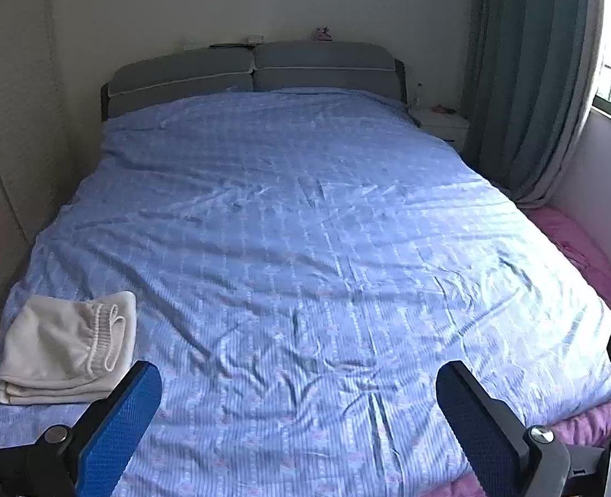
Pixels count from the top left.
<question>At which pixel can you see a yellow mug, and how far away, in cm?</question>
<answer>I don't see any yellow mug in this image.</answer>
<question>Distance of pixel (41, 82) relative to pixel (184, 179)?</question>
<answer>I get 158.9cm.</answer>
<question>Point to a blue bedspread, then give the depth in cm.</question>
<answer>(303, 280), 70.9cm</answer>
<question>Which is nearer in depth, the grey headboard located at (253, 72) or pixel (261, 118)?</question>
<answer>Pixel (261, 118) is closer to the camera.</answer>
